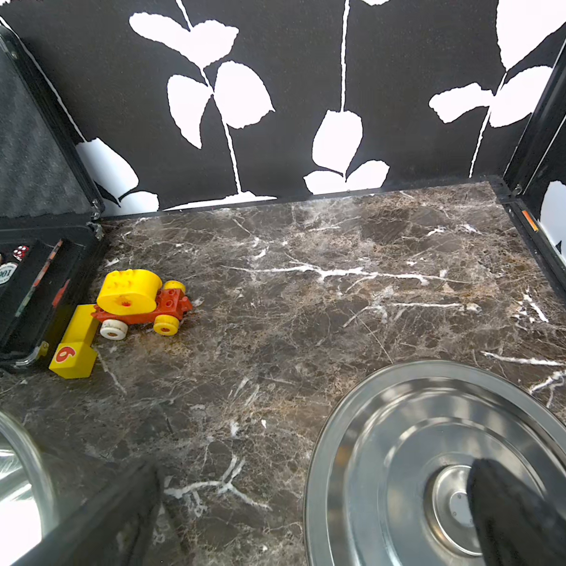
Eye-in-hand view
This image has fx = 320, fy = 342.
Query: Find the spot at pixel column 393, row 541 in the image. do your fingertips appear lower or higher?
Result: Higher
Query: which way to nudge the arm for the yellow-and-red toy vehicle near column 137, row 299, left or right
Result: Left
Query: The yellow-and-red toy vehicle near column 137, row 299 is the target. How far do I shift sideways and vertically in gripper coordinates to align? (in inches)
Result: Left by 7.8 inches, then down by 3.1 inches
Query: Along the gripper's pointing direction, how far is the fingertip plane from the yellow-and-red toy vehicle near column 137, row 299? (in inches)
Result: 9.9 inches
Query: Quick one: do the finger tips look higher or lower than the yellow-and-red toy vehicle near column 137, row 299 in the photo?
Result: Lower
